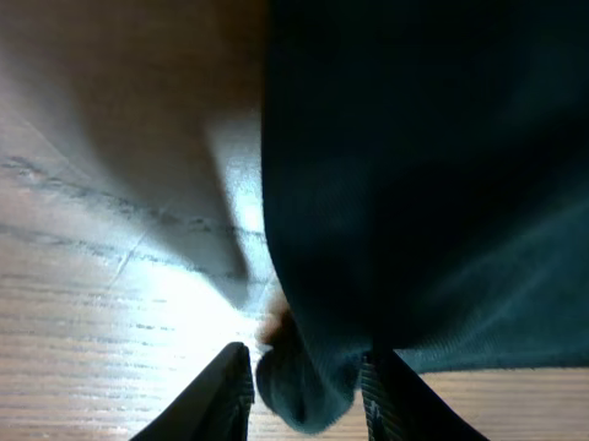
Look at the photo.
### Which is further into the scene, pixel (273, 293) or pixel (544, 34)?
pixel (273, 293)

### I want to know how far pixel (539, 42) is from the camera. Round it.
7cm

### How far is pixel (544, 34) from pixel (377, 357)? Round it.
7cm

